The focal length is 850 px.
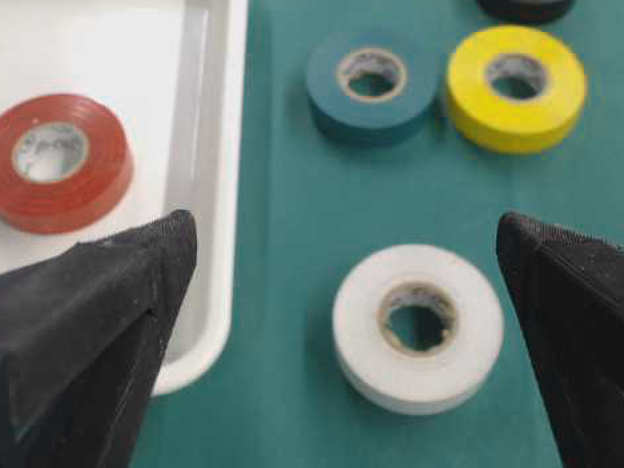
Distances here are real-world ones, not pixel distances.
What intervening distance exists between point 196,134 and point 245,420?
16.3cm

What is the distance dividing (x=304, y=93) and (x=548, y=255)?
0.36 meters

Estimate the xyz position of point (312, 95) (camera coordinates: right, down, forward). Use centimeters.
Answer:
(0.0, -7.4, 45.7)

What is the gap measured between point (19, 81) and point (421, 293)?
26.1 cm

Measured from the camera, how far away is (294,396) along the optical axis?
1.290ft

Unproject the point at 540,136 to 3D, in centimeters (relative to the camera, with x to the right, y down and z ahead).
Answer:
(12.1, -5.1, 44.4)

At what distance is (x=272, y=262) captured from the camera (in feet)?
1.41

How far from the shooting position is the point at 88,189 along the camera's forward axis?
16.79 inches

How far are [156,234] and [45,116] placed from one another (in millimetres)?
328

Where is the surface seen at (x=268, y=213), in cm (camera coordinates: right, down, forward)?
(-2.2, -1.0, 44.3)

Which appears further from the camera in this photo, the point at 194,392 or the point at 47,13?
the point at 47,13

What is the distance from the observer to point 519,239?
0.496ft

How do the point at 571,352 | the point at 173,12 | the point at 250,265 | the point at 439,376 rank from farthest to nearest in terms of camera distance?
the point at 173,12 → the point at 250,265 → the point at 439,376 → the point at 571,352

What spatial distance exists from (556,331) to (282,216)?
0.31m

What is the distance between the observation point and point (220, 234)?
0.39 m

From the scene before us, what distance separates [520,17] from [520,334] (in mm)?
201

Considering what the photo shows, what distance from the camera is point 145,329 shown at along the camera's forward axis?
0.474ft

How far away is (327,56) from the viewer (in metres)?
0.47

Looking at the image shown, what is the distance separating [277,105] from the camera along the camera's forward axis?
47.8cm

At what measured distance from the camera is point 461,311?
39.1cm

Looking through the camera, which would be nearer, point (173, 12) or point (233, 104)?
point (233, 104)

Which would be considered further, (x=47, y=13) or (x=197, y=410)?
(x=47, y=13)

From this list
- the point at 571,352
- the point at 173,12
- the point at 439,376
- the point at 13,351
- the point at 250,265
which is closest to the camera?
the point at 13,351
